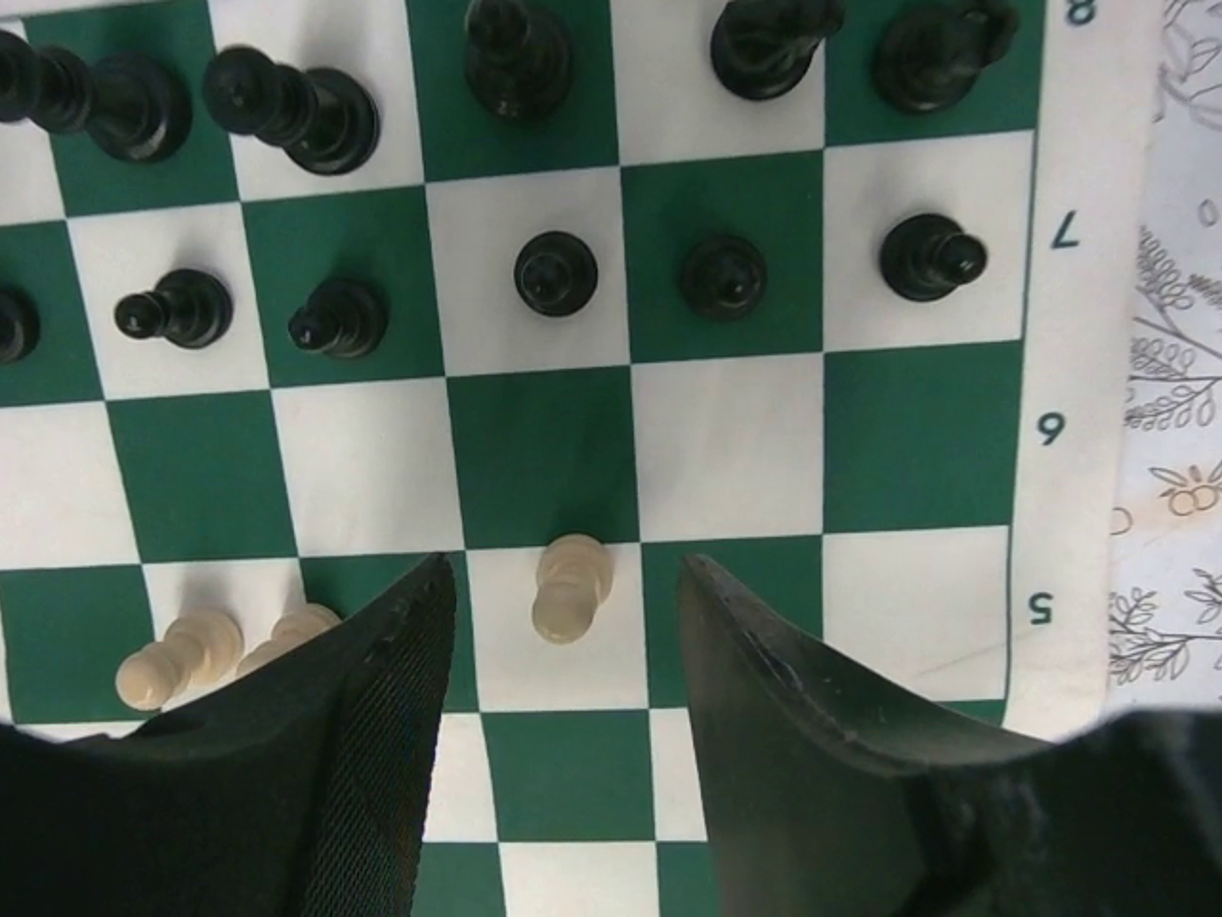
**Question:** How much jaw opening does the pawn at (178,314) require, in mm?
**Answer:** 15 millimetres

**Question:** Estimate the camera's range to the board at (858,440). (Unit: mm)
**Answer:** 162 millimetres

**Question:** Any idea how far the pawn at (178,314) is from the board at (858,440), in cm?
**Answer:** 13.3 centimetres

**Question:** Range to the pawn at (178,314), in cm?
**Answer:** 15.5 centimetres

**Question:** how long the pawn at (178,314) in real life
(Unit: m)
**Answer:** 0.021 metres

